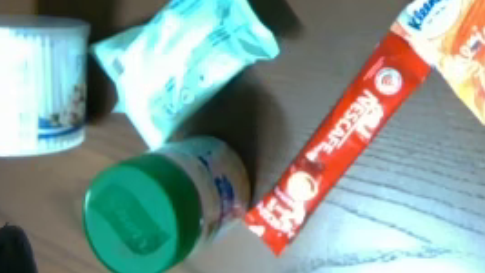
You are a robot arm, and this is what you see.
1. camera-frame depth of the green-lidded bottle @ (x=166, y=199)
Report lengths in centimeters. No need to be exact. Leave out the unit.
31
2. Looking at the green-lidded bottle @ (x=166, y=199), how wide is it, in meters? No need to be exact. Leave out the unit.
0.06
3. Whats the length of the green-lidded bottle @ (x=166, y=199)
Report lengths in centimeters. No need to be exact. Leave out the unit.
10
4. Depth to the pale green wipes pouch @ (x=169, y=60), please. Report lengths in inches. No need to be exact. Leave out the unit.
14
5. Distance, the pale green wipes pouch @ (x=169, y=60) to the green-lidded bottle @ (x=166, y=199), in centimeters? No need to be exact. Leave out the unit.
9
